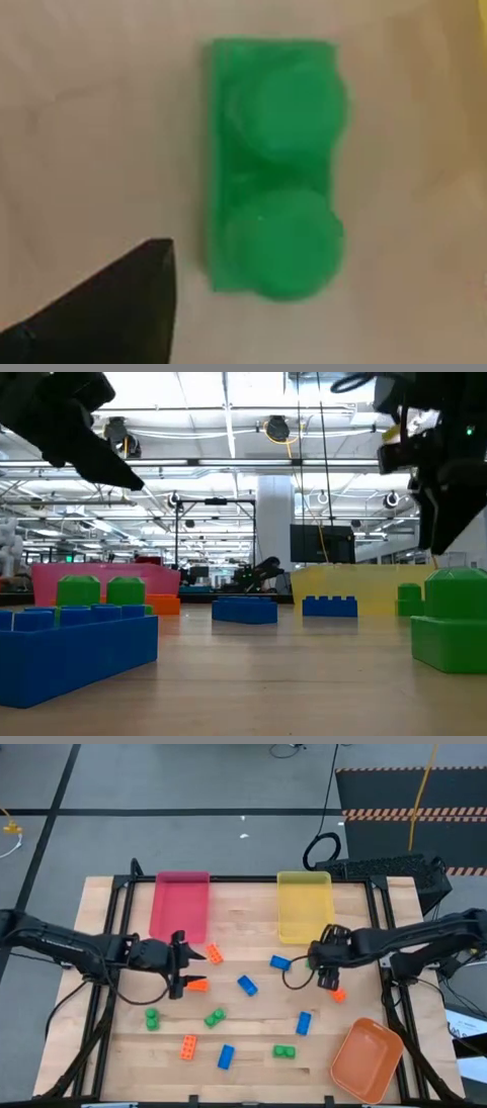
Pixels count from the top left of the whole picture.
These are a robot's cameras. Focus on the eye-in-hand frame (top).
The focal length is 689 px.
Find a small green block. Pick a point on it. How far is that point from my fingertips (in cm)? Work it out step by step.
Where the fingertips would meet: pixel (329, 264), depth: about 10.9 cm
Small green block: pixel (271, 166), depth: about 16.1 cm
Ahead = object depth - fingertip depth = 16.1 - 10.9 = 5.2 cm
Right of the fingertips: about -0.8 cm
Down from the fingertips: about -1.4 cm
Straight-line distance = sqrt(ahead^2 + right^2 + down^2) = sqrt(5.2^2 + (-0.8)^2 + (-1.4)^2) = 5.4 cm
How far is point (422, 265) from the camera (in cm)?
19.3
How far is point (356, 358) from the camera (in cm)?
19.1
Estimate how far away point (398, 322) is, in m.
0.19
